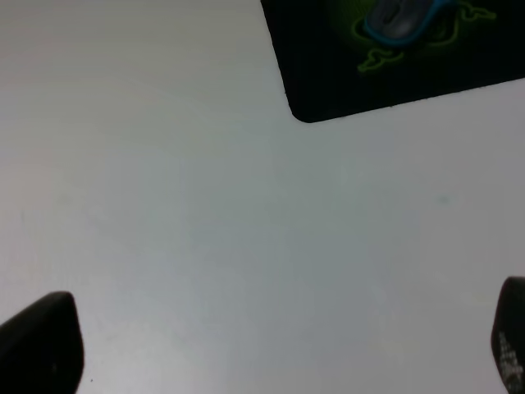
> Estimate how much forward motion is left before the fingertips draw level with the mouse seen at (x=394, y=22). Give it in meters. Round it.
0.40 meters
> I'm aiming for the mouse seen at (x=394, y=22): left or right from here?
right
